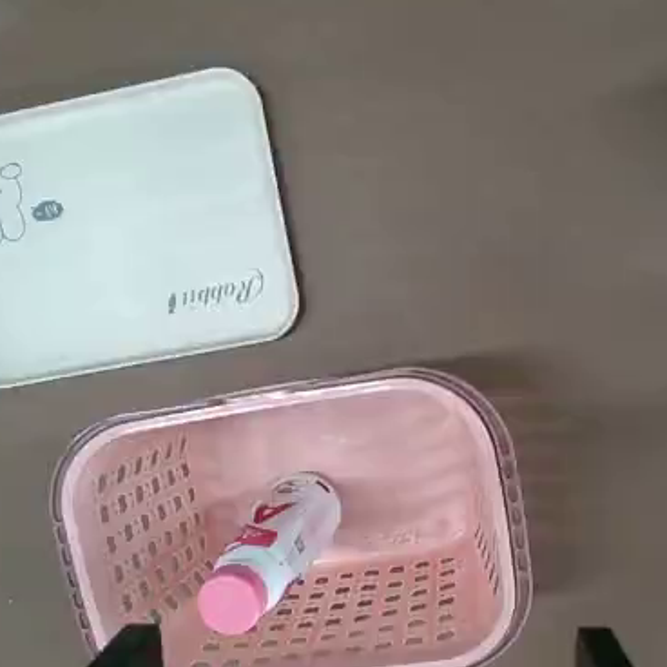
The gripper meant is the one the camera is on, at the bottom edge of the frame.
- Can you confirm the pink perforated plastic basket at (490, 488) lies to the right of the end effector? Answer yes or no.
- Yes.
- The pink perforated plastic basket at (490, 488): how far in front of the fingers, along the direction the hand points?
- 270 mm.
